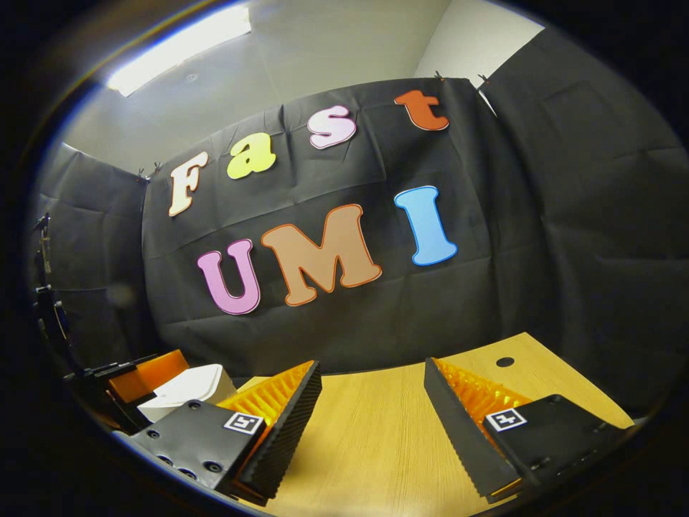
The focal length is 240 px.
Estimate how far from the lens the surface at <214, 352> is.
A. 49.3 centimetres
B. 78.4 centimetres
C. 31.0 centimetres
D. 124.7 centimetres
B.
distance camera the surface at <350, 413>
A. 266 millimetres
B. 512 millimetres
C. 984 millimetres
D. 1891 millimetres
B.
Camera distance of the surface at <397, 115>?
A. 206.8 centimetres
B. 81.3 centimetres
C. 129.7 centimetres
B.
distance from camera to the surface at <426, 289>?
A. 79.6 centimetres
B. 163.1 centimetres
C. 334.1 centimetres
A.
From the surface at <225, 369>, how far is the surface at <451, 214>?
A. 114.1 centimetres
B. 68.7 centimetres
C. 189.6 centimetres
A.
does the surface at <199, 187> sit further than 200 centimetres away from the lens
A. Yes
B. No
B.
